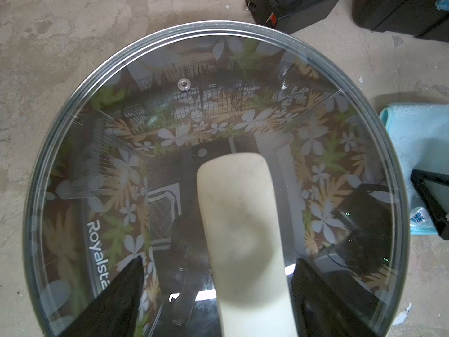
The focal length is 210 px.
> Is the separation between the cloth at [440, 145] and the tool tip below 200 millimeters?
nope
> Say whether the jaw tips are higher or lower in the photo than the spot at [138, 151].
lower
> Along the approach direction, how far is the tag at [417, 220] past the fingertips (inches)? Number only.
5.4
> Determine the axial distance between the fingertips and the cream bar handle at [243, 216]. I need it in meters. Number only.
0.021
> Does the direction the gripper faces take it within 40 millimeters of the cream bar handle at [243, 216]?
yep
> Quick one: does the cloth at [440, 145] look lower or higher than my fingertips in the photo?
higher
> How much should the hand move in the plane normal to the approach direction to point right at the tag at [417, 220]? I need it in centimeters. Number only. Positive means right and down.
(+25.0, +10.1)
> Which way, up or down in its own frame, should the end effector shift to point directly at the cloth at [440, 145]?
down
